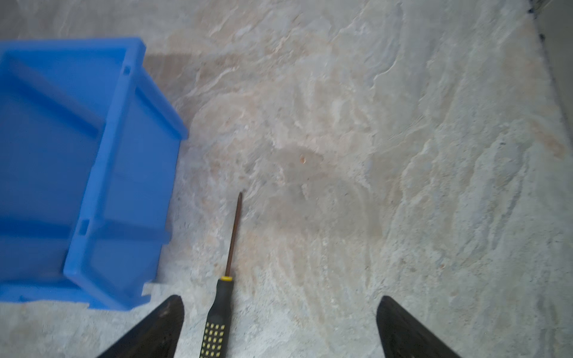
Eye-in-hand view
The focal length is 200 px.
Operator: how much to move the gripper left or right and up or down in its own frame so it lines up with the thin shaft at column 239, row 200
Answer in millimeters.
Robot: Left: 54 mm / down: 45 mm
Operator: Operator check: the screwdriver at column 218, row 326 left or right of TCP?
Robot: Left
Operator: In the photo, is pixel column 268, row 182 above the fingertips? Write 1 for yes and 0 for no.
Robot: 1
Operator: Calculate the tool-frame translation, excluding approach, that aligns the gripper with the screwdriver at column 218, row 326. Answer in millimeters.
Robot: Left: 66 mm / down: 127 mm
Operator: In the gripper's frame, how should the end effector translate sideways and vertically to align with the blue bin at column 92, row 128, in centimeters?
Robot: Left: 26.9 cm / up: 2.7 cm
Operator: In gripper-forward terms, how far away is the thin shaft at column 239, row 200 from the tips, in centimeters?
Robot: Approximately 15.9 cm
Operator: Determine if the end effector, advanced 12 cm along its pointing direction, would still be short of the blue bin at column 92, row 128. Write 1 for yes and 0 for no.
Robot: 1
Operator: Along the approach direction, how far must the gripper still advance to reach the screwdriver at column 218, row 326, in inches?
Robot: Approximately 2.4 in
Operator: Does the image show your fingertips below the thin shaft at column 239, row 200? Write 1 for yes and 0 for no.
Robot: 1
